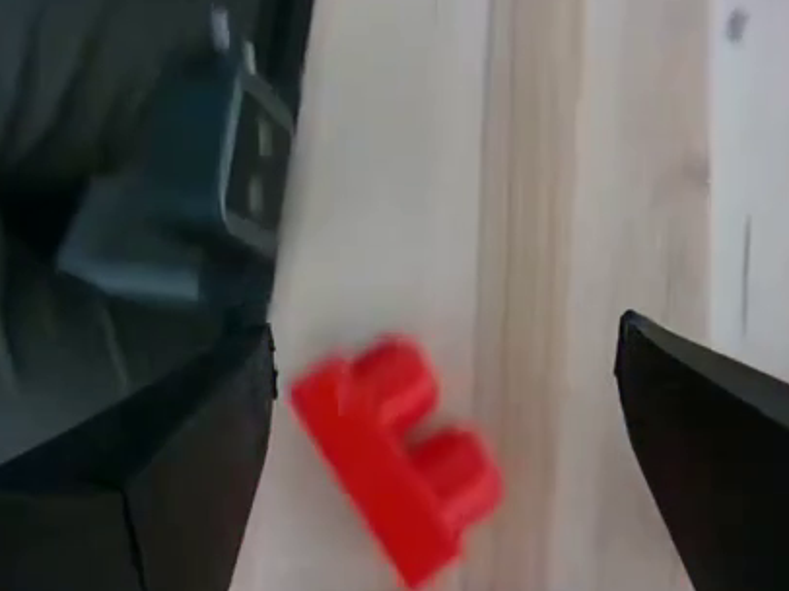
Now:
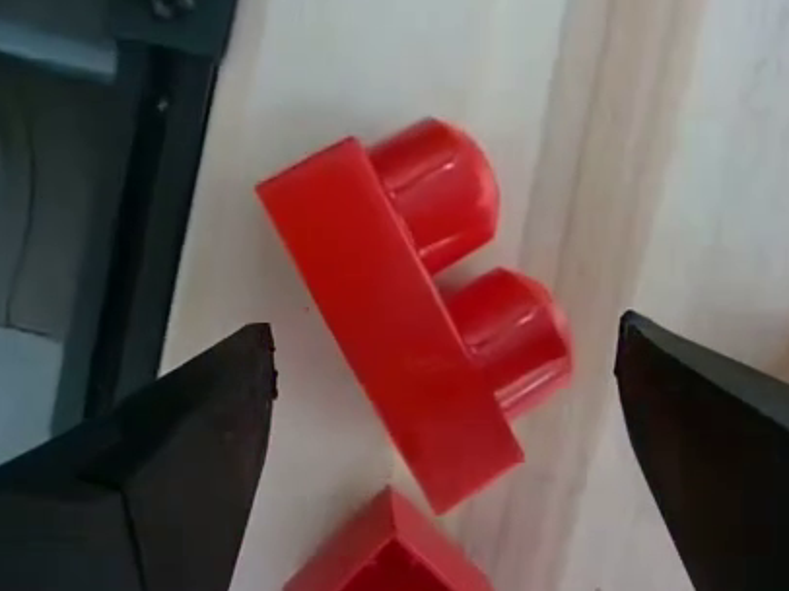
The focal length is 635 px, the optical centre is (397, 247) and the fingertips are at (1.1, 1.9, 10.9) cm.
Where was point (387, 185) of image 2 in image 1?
[365, 382]
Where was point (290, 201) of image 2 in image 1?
[305, 397]
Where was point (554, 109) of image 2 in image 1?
[481, 314]
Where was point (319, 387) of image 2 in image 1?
[330, 523]
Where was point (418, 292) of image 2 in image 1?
[391, 452]
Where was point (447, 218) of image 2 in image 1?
[405, 398]
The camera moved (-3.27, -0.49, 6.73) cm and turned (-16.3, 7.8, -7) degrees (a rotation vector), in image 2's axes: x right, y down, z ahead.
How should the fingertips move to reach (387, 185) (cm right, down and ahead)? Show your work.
In image 1: (365, 382)
Lens distortion: small
Without the rotation = (365, 382) rotated by (16.3, -7.8, 7) degrees = (273, 190)
Shift in x = 273 − 387 = -114 px
Pixels from centre = 273 − 397 = -124 px
Depth = (focal length × move right − pixels from centre × move ahead) ÷ shift = (635 × (-3.27) − (-124) × 6.73) ÷ (-114) = (-2076.45 − (-834.52)) ÷ (-114) = -1241.93 ÷ (-114) = 10.9 cm
Right of the camera = (x − centre x) × depth ÷ focal length = (387 − 397) × 10.9 ÷ 635 = -0.2 cm
Down from the camera = (y − centre y) × depth ÷ focal length = (185 − 247) × 10.9 ÷ 635 = -1.1 cm
Offset = (right, down, depth) − fingertips = (-0.2, -1.1, 10.9) − (1.1, 1.9, 10.9) = (-1.3, -3.0, 0.0) cm
Is that point where the fingertips would close? no
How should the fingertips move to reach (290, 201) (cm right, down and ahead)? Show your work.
In image 1: (305, 397)
Lens distortion: small
Without the rotation = (305, 397) rotated by (16.3, -7.8, 7) degrees = (210, 198)
Shift in x = 210 − 290 = -80 px
Pixels from centre = 210 − 397 = -187 px
Depth = (focal length × move right − pixels from centre × move ahead) ÷ shift = (635 × (-3.27) − (-187) × 6.73) ÷ (-80) = (-2076.45 − (-1258.51)) ÷ (-80) = -817.94 ÷ (-80) = 10.2 cm
Right of the camera = (x − centre x) × depth ÷ focal length = (290 − 397) × 10.2 ÷ 635 = -1.7 cm
Down from the camera = (y − centre y) × depth ÷ focal length = (201 − 247) × 10.2 ÷ 635 = -0.7 cm
Offset = (right, down, depth) − fingertips = (-1.7, -0.7, 10.2) − (1.1, 1.9, 10.9) = (-2.8, -2.6, -0.7) cm
Is that point where the fingertips would close? no
